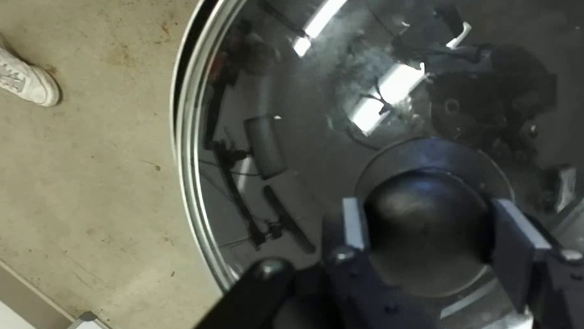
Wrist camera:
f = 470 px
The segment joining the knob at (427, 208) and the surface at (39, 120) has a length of 155.0 centimetres.
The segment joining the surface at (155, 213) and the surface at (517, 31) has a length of 137.2 centimetres.
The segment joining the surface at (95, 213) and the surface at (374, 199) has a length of 152.2 centimetres.
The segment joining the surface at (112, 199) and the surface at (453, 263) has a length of 146.8 centimetres.
